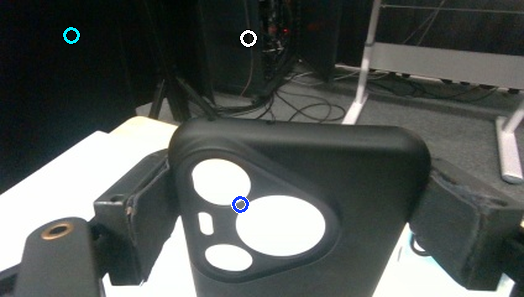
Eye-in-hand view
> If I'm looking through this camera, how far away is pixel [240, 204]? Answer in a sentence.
By my estimate, pixel [240, 204] is 3.3 inches from the camera.
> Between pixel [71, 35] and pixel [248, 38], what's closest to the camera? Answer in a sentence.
Comparing pixel [71, 35] and pixel [248, 38], the smaller distance from the camera belongs to pixel [71, 35].
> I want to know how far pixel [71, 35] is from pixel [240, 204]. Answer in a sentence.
Taking depth into account, pixel [71, 35] and pixel [240, 204] are 53.5 inches apart.
